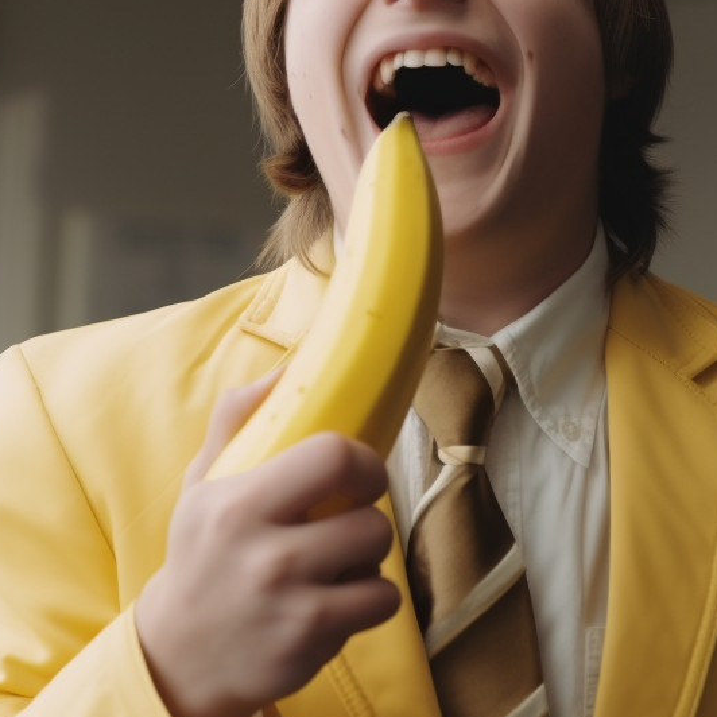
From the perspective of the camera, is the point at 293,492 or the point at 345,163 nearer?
the point at 293,492

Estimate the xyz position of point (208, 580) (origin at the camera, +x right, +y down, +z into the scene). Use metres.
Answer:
(-0.07, 0.10, 0.79)

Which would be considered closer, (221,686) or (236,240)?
(221,686)

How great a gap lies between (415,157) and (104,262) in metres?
4.64

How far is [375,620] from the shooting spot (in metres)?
0.79

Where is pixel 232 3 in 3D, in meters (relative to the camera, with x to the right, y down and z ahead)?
(-0.44, -1.24, 5.81)

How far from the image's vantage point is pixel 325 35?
1.07 meters

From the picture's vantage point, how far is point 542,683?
40.1 inches

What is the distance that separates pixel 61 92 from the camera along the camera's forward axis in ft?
17.6

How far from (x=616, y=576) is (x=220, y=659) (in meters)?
0.34

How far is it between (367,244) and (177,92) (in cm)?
497

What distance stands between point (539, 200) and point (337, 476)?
1.26 feet

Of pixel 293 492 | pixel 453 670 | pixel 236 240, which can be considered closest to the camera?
pixel 293 492

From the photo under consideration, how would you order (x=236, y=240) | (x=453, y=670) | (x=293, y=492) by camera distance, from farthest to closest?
(x=236, y=240), (x=453, y=670), (x=293, y=492)

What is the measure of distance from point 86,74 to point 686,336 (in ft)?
14.7

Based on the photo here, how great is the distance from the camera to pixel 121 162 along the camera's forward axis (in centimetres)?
554

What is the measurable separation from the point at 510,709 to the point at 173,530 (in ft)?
1.00

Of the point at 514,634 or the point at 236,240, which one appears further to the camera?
the point at 236,240

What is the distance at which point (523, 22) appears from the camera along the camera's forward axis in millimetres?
1057

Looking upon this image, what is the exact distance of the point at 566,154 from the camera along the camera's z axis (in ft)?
3.60

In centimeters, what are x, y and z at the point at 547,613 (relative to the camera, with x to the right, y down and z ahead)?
(12, 16, 107)

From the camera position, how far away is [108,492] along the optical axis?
3.34 ft

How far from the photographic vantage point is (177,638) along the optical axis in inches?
32.1
